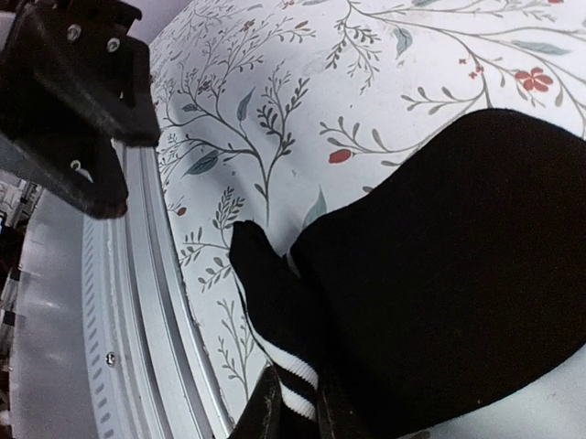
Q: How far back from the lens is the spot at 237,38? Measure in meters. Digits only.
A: 0.250
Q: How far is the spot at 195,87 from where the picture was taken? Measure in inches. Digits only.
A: 9.9
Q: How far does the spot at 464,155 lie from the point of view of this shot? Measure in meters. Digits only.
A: 0.092
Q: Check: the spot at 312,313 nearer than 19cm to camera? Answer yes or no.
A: Yes.
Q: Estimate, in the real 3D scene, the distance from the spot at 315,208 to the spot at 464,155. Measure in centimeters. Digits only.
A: 6.2
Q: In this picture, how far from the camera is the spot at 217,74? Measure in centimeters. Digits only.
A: 23.8
